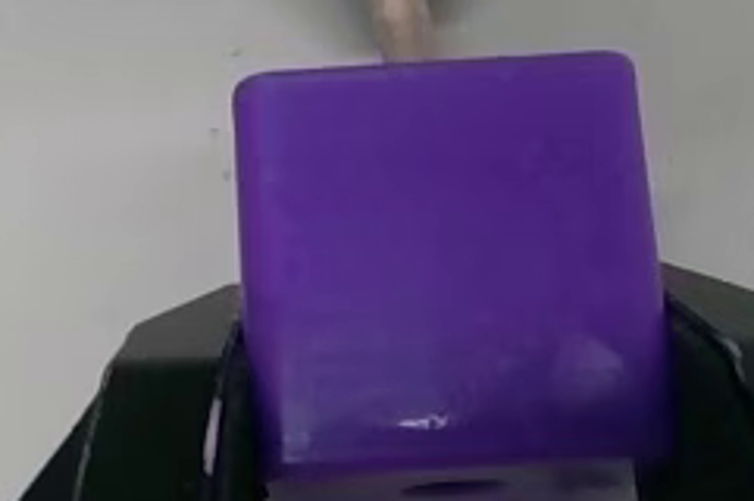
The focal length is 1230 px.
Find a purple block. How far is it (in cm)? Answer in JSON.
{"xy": [448, 264], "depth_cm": 8.2}
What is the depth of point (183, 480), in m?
0.069
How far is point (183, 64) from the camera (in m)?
0.119
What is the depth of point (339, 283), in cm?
8.2
